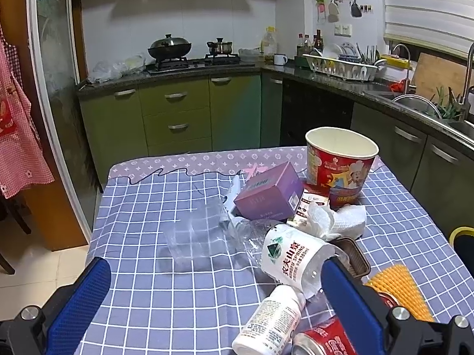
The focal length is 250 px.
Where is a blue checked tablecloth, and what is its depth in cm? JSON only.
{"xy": [152, 315], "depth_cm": 26.0}
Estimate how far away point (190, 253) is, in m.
0.34
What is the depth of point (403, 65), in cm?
103.7
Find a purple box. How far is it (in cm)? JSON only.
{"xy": [269, 190], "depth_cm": 33.0}
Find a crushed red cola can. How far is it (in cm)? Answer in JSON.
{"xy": [327, 350], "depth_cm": 15.8}
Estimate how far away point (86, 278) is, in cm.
8.8
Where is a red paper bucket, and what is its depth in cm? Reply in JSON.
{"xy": [341, 165], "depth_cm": 35.9}
